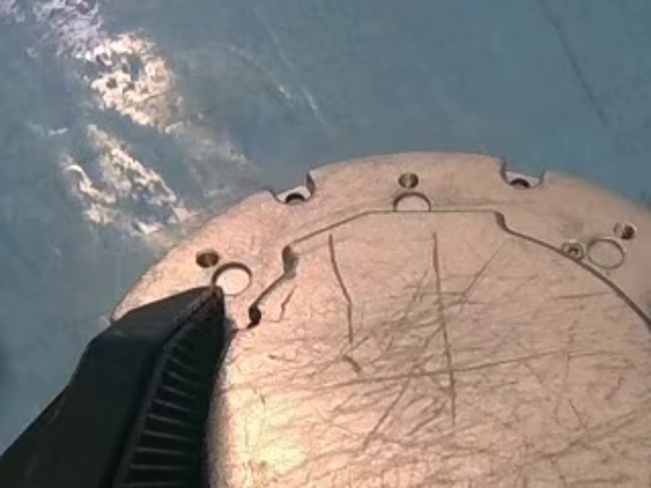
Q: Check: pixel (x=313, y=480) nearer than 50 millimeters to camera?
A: no
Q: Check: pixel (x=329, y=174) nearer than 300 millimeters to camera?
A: yes
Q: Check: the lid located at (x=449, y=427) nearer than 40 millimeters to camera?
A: no
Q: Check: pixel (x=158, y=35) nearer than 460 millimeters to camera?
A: yes
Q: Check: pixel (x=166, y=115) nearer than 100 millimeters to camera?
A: no
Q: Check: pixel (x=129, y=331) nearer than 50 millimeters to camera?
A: no
